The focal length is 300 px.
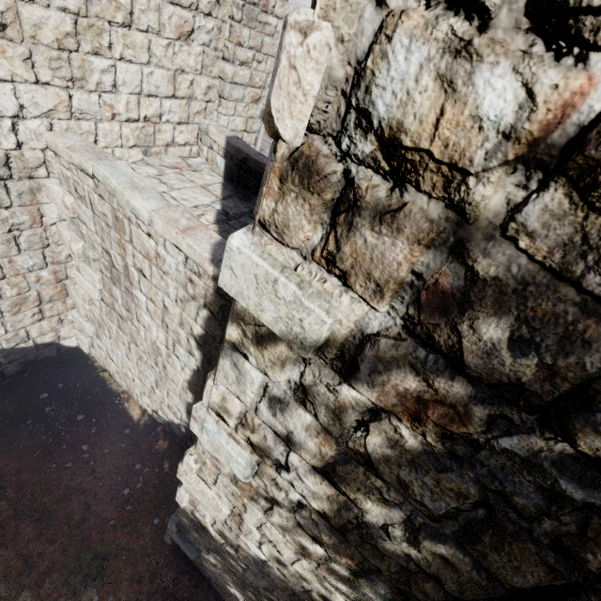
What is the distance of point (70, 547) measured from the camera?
5.46 m

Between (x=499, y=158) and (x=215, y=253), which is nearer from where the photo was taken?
(x=499, y=158)

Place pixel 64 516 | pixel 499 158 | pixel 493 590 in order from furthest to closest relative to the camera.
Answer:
pixel 64 516
pixel 493 590
pixel 499 158

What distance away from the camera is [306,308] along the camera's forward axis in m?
1.25

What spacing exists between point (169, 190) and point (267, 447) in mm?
5394

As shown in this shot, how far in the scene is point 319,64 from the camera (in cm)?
89

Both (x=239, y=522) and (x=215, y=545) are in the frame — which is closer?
(x=239, y=522)

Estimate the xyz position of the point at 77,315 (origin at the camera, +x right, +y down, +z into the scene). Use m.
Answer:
(-5.30, 0.37, 7.14)

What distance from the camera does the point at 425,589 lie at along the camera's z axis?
175 centimetres

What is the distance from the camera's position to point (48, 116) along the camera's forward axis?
15.6 ft

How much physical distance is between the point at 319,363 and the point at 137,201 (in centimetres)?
375

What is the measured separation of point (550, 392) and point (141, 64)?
718 centimetres

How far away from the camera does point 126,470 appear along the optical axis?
6.55 meters

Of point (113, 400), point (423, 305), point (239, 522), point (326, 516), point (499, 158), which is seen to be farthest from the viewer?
point (113, 400)

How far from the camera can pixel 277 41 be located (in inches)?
266

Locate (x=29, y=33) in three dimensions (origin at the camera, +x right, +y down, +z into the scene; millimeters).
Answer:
(-3666, -3615, 4066)

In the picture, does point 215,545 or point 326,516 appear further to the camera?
point 215,545

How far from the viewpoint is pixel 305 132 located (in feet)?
3.34

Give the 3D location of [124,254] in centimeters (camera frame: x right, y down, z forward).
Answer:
(-280, -74, 479)

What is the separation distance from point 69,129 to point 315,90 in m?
6.15

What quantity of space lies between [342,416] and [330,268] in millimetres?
796

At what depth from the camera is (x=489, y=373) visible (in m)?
1.01

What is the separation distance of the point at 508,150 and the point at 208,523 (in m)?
4.78
